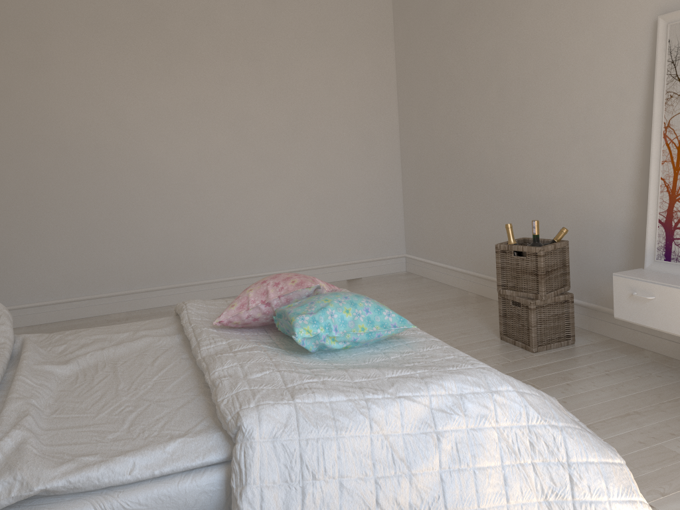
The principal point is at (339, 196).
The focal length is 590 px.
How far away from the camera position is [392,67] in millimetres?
5128

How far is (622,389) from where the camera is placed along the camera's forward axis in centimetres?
247

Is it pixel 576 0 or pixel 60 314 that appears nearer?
pixel 576 0

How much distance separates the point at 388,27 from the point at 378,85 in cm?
52

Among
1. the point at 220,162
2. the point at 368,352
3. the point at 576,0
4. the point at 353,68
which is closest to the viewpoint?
the point at 368,352

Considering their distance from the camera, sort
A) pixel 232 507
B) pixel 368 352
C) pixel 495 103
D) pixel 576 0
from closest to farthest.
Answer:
pixel 232 507, pixel 368 352, pixel 576 0, pixel 495 103

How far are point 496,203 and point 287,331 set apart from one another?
253 cm

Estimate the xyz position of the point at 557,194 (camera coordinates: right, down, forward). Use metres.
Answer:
(1.27, -0.01, 3.43)

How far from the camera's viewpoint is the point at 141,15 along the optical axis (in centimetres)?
434

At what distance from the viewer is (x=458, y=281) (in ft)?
14.6

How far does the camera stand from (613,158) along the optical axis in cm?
303

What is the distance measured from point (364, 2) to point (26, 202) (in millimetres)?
3076

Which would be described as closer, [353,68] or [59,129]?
[59,129]

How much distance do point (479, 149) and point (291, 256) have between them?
1773 mm

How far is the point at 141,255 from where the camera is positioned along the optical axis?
14.4 ft

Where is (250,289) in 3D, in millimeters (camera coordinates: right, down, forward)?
(-291, 304, 1910)

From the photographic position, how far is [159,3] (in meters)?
4.38

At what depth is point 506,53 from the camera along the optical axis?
3750mm

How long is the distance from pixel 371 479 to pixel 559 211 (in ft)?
8.46

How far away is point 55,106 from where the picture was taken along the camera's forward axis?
4.15 m

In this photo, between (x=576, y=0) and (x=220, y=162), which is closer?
(x=576, y=0)

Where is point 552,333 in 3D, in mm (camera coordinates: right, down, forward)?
(1094, 706, 3020)

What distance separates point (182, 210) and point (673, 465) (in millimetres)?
3550
